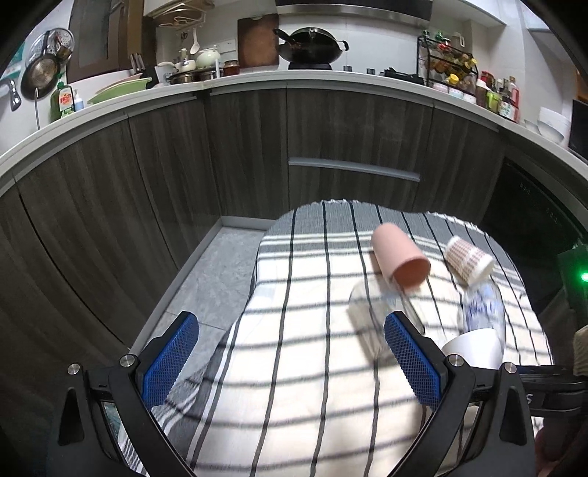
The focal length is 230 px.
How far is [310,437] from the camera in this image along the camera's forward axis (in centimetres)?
17.1

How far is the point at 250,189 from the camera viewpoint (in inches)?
42.26

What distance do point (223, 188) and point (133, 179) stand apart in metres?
0.57

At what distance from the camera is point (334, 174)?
0.94m

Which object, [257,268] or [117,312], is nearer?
[257,268]

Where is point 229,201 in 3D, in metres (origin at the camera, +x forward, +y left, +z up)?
(1.147, 0.334, 0.251)

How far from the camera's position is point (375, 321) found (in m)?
0.23

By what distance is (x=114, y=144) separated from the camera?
1.451 ft

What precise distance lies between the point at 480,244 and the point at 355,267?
35.1 centimetres

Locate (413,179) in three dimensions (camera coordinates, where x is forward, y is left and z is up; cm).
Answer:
(85.6, -53.4, 30.6)

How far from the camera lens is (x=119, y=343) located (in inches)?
21.01

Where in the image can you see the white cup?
[474,349]

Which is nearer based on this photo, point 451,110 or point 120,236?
point 120,236

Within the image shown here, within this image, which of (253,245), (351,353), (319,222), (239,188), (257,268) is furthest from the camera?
(253,245)

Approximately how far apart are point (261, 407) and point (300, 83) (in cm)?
96.2

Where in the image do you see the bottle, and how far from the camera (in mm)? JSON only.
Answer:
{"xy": [481, 308], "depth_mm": 216}

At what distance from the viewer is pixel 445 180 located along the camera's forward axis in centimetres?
81.1

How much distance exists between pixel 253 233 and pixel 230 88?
77.8 centimetres

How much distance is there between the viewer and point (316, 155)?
900mm
